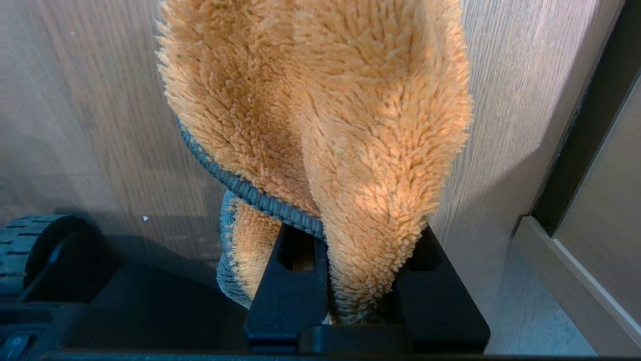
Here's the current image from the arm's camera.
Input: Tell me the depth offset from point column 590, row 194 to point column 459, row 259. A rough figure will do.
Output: 7 inches
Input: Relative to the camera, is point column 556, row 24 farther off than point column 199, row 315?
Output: no
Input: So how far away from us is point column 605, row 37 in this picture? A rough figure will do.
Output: 15 inches
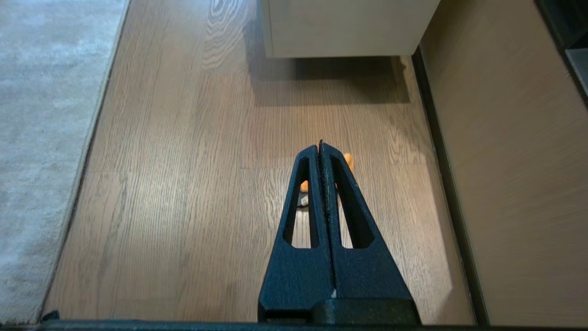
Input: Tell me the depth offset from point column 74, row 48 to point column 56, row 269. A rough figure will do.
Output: -10 inches
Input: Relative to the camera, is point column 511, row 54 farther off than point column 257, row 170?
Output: no
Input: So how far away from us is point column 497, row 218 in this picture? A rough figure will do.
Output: 21 inches
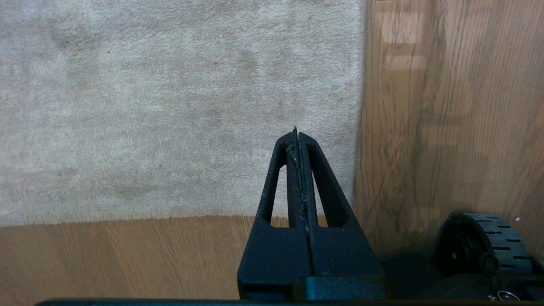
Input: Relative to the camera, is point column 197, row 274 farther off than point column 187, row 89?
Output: yes
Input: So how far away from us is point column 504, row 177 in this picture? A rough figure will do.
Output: 19 inches
